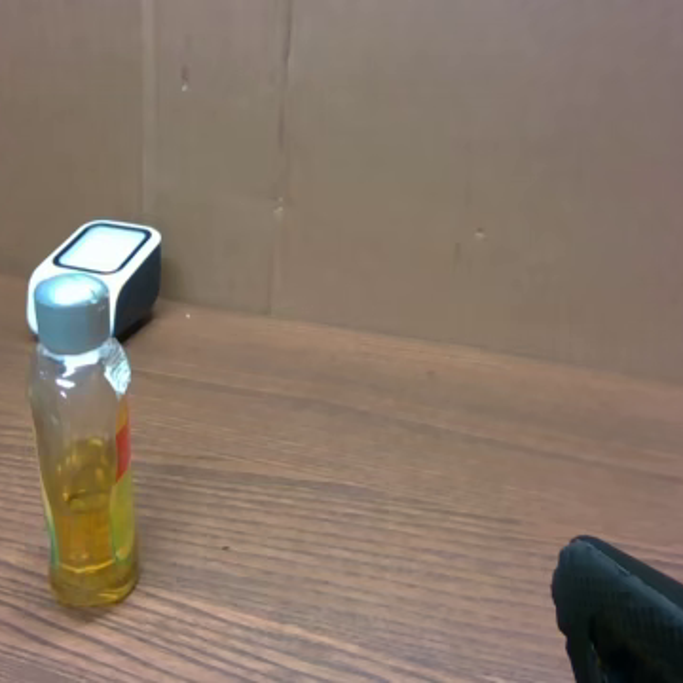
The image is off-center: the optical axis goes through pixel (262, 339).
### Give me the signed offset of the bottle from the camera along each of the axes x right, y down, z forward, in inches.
[-3.0, 0.4, 10.2]

